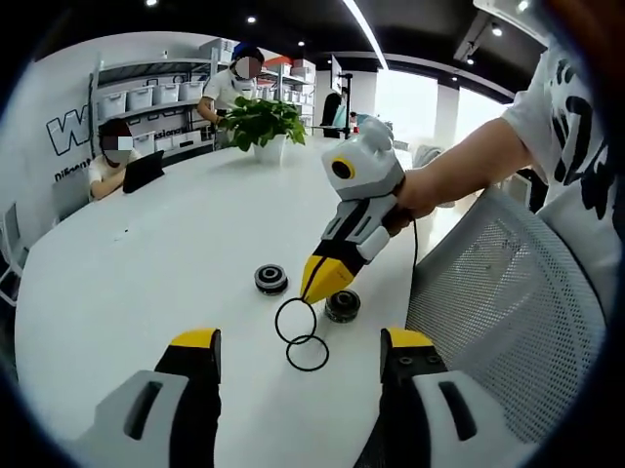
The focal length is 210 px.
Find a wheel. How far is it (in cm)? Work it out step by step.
Location: (271, 279)
Edges: (254, 279), (287, 279)
Size in pixels = 287 − 254 = 33 px
True size ≈ 4.3 cm
Distance = focal length × true size ÷ size in pixels = 210 × 4.3 ÷ 33 = 27.4 cm
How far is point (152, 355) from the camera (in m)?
0.16
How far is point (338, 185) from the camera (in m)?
0.23
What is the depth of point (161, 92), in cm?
128.2
